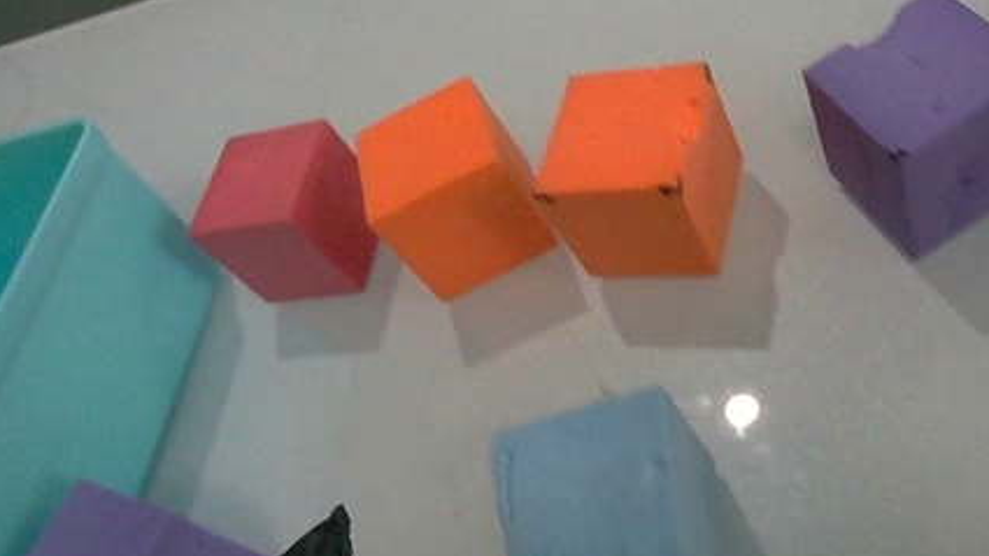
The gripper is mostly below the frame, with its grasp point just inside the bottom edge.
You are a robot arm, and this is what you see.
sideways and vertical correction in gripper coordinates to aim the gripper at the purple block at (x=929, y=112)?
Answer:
Right 9.5 centimetres and down 2.5 centimetres.
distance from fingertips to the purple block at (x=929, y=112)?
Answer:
About 25.0 centimetres.
